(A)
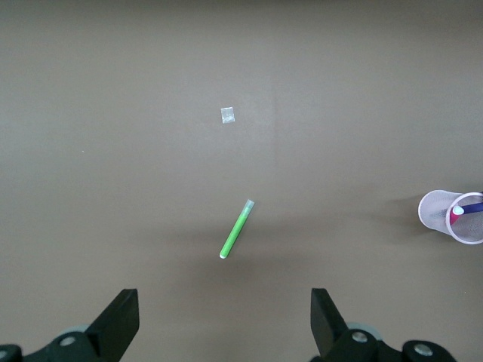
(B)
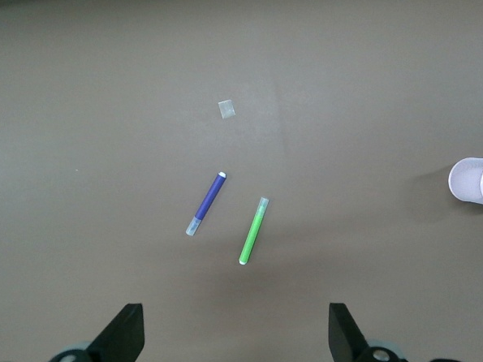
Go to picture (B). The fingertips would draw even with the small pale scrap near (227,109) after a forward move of 41.3 centimeters.
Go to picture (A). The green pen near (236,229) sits 58.3 centimeters from the camera.
